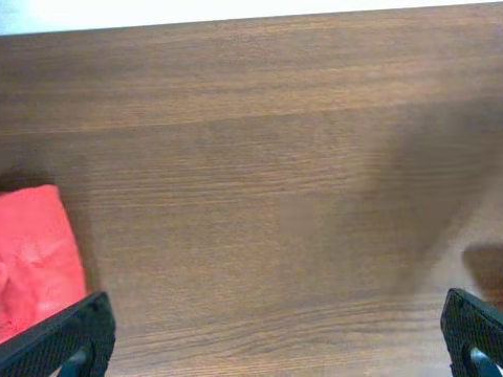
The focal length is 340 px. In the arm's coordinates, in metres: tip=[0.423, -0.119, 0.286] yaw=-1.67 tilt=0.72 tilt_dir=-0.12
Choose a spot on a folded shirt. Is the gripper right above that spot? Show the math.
Folded shirt: pixel (7, 263)
Spot straight below the gripper: (273, 288)
Offset right in the image ≈ -0.270 m
Offset up in the image ≈ 0.021 m
Image right, in the arm's axes = (cos(yaw), sin(yaw)) = (cos(-1.67), sin(-1.67)) = (-0.099, -0.995)
Image up, in the arm's axes = (-sin(yaw), cos(yaw)) = (0.995, -0.099)
Move = offset right × image right + offset up × image up = -0.270 × (-0.099, -0.995) + 0.021 × (0.995, -0.099) = (0.048, 0.267) m
Target = tip + move = (0.423, -0.119) + (0.048, 0.267) = (0.471, 0.148) m
Distance to move = √(0.048² + 0.267²) = 0.271 m
Lined up (within 0.02 m)? 0.271 ≥ 0.02, so no
